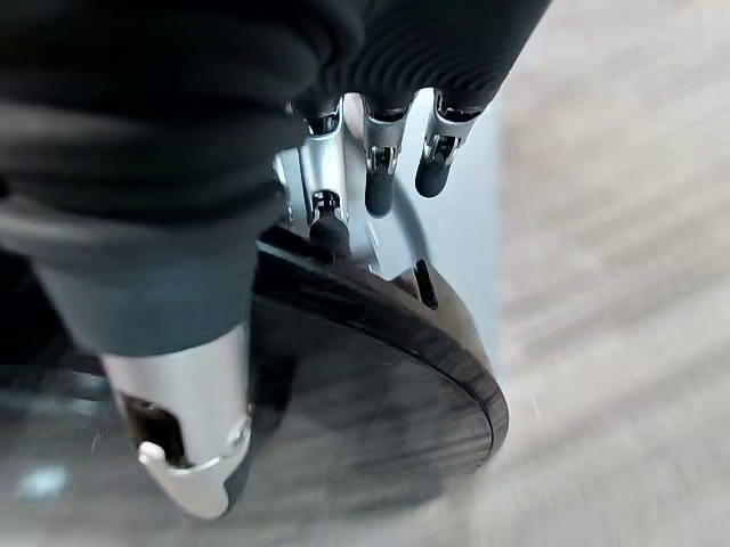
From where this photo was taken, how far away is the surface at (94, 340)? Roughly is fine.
3 inches
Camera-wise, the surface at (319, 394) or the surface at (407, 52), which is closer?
the surface at (407, 52)
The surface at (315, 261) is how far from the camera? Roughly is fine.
5 inches
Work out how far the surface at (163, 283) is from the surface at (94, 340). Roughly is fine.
1 inch
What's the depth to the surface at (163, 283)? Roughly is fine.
3 inches
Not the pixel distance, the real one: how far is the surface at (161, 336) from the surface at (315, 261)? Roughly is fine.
2 inches
